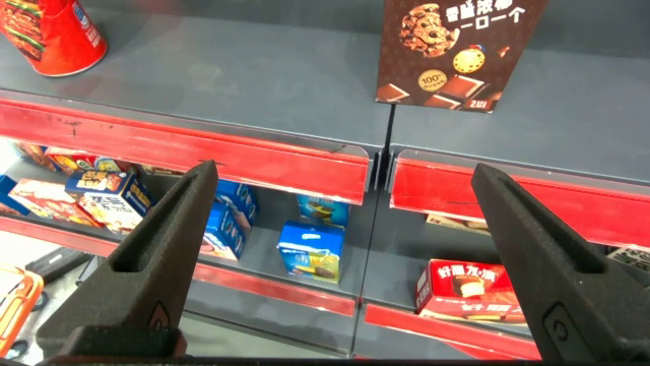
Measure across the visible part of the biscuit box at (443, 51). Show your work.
True span ~ 8.9 cm
Endpoints: (380, 48), (519, 56)
Span in pixels = sqrt((519 - 380)**2 + (56 - 48)**2) = 139 px
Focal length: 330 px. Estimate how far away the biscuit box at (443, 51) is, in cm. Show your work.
Depth = focal length * true span / span in pixels = 330 * 8.9 / 139 = 21.1 cm
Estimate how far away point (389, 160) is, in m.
0.248
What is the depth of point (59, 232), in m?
0.692
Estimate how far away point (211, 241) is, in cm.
57.3
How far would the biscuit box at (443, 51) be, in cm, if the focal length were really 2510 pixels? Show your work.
Depth = focal length * true span / span in pixels = 2510 * 8.9 / 139 = 160.7 cm
